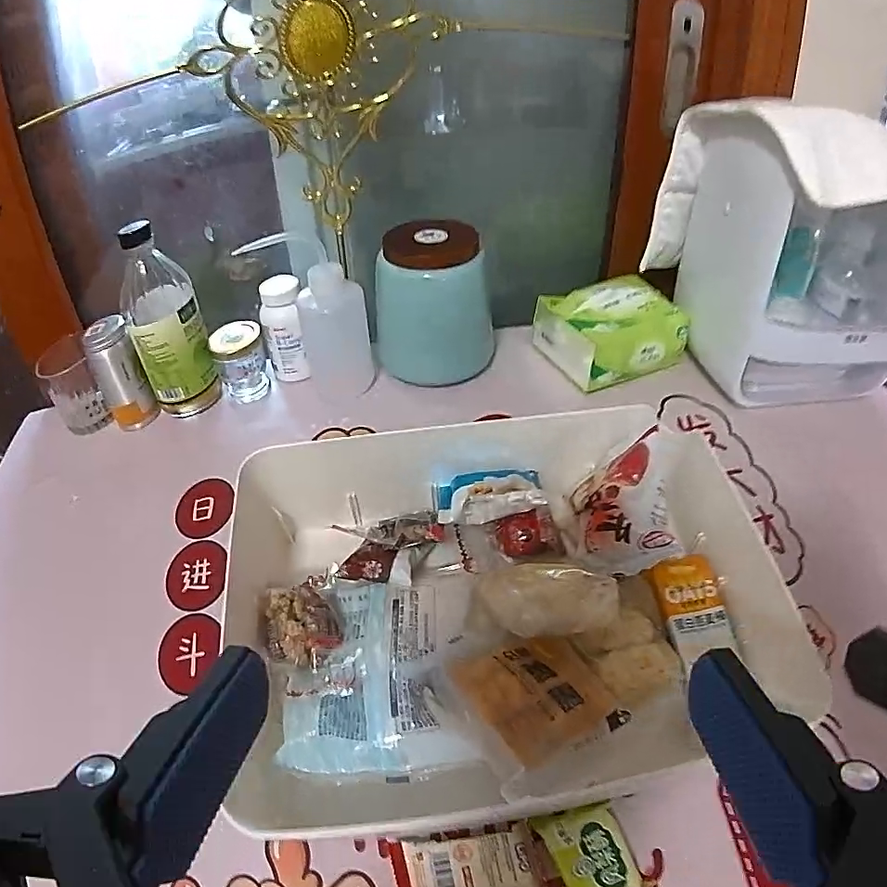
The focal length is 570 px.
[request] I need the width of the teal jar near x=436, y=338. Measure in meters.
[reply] Somewhere near 0.102 m.
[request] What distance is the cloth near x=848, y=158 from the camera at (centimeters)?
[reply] Roughly 32.5 cm.
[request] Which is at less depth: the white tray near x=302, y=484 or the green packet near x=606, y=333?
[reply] The white tray is closer to the camera.
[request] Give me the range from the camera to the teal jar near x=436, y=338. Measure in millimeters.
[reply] Its depth is about 500 mm.
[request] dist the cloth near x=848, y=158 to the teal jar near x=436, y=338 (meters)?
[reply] Best guess: 0.402 m.
